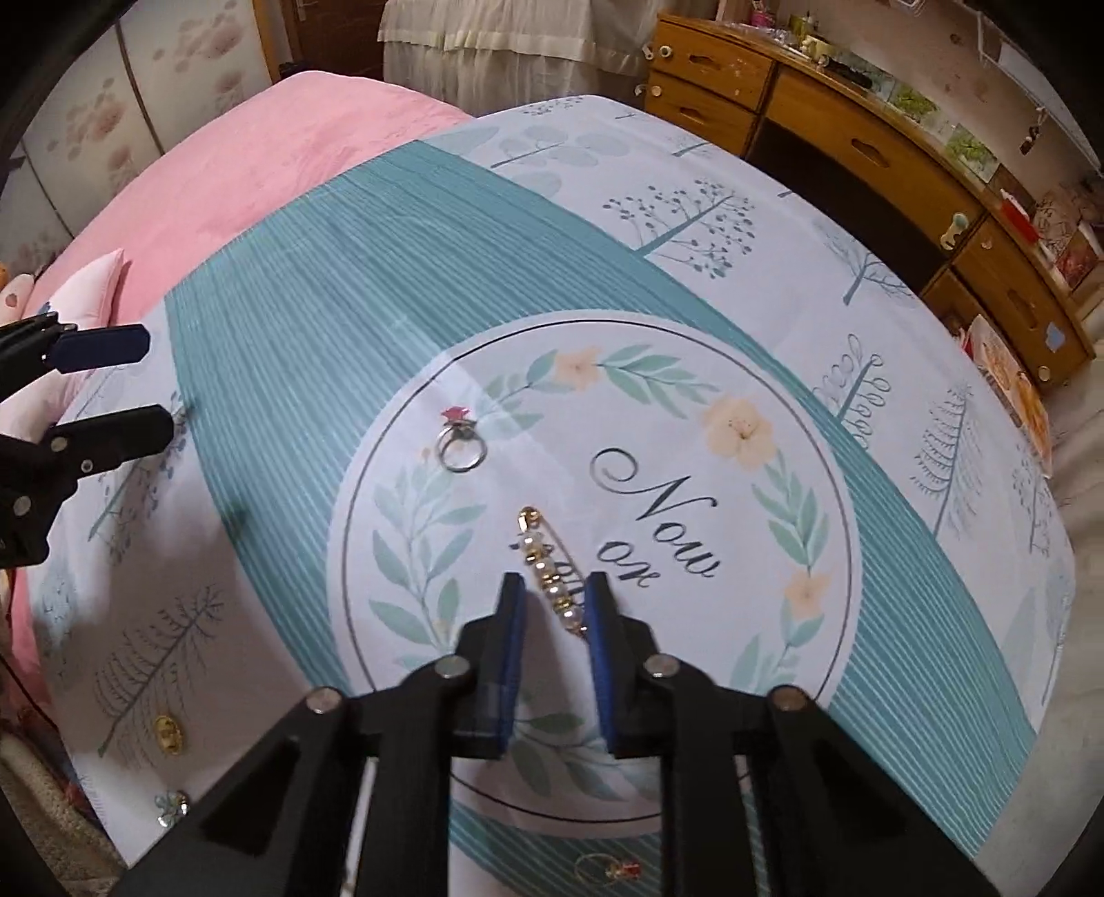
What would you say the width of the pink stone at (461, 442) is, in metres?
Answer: approximately 0.016 m
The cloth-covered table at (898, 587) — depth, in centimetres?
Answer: approximately 13.5 cm
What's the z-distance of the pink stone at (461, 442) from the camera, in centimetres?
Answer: approximately 15.1 cm
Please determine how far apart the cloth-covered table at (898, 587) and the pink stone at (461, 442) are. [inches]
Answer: approximately 7.7 in
